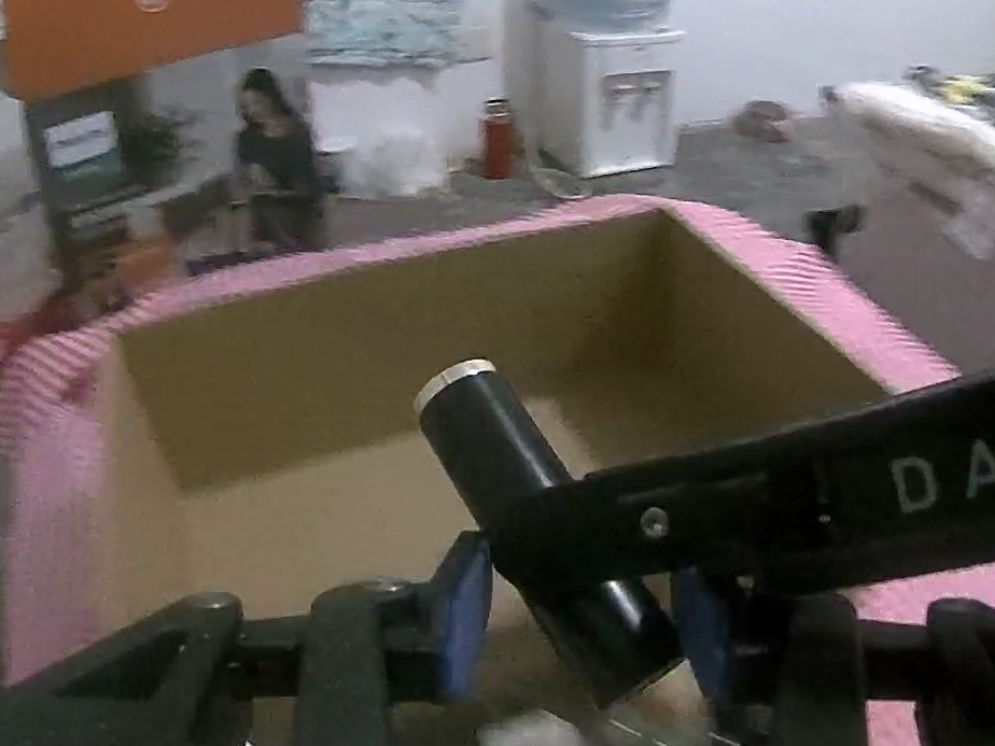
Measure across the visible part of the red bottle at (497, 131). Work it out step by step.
Physical size ≈ 19.3 cm
Opposite edges: (496, 180), (499, 98)
Size in pixels = √((499 − 496)² + (180 − 98)²) = 82 px
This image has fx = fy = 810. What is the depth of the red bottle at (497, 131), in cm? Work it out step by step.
Distance = focal length × physical size ÷ size in pixels = 810 × 19.3 ÷ 82 = 190.6 cm
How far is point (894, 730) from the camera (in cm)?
29.0
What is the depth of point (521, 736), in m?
0.252
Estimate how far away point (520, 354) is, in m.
0.452
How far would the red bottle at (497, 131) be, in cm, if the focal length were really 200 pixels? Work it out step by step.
Distance = focal length × physical size ÷ size in pixels = 200 × 19.3 ÷ 82 = 47.1 cm
